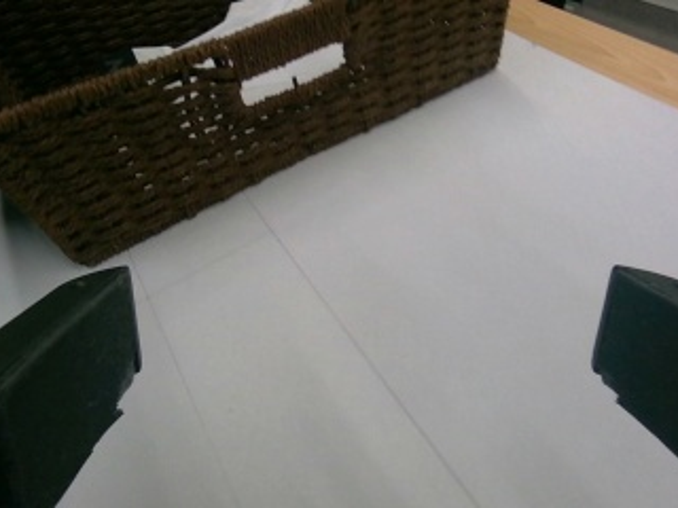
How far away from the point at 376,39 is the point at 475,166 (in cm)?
11.3

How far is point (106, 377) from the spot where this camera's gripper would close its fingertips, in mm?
59

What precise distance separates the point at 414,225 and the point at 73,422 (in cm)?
26.0

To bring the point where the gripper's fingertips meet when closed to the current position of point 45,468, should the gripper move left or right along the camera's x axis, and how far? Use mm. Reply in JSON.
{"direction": "left", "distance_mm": 44}

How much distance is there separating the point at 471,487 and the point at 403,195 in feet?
0.611

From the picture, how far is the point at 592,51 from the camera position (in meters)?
0.442

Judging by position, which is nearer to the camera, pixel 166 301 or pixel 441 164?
pixel 166 301

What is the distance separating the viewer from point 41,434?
0.059 meters

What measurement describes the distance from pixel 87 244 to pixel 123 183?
0.169 ft

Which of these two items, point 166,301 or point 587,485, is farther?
point 166,301

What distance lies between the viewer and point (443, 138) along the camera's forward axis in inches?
14.01

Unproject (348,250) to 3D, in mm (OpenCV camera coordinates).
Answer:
(6, -2, 299)

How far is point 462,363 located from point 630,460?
0.264 ft

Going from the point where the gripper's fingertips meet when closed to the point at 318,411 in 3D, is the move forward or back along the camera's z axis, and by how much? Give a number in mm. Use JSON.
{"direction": "forward", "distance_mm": 124}

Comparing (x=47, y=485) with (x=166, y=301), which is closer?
(x=47, y=485)

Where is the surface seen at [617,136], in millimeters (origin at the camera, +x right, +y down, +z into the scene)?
(201, -85, 338)

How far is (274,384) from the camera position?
24.8 centimetres

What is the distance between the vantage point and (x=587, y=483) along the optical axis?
20.0cm

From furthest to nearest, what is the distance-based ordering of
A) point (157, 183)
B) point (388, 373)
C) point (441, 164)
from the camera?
point (441, 164), point (157, 183), point (388, 373)

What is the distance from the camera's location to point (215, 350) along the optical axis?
0.264 meters

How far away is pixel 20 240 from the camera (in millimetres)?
335

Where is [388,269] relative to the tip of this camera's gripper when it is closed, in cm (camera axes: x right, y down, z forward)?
(2.6, 0.3, 17.4)

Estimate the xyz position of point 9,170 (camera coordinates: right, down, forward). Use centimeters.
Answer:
(-17.9, -4.5, 24.1)

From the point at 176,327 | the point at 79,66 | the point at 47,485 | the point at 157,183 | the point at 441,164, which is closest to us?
the point at 47,485

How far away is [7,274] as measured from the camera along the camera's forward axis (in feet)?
1.040

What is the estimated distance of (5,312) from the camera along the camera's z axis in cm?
29.8

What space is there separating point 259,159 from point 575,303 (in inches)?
8.76
